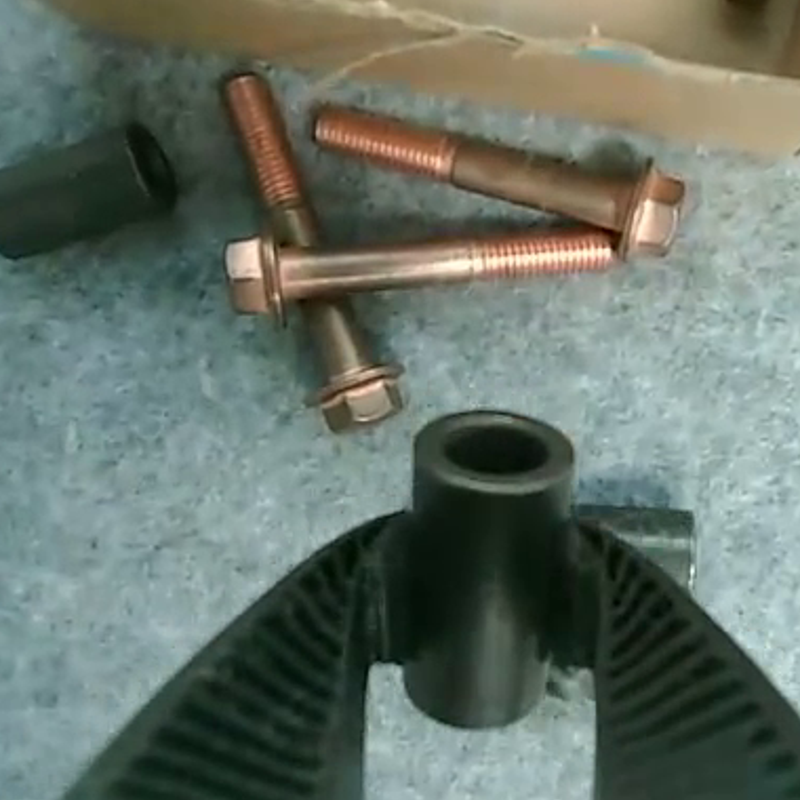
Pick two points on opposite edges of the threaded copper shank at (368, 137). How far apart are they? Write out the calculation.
Physical size ≈ 2.9 cm
Edges: (317, 124), (453, 160)
Size in the image = √((453 − 317)² + (160 − 124)²) = 141 px
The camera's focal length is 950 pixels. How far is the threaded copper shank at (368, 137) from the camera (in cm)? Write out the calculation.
Distance from the camera = focal length × physical size ÷ size in the image = 950 × 2.9 ÷ 141 = 19.5 cm
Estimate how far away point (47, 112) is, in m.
0.201
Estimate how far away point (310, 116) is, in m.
0.200
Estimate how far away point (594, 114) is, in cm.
18.9
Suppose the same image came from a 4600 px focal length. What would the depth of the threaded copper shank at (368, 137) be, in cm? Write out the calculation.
Distance from the camera = focal length × physical size ÷ size in the image = 4600 × 2.9 ÷ 141 = 94.6 cm
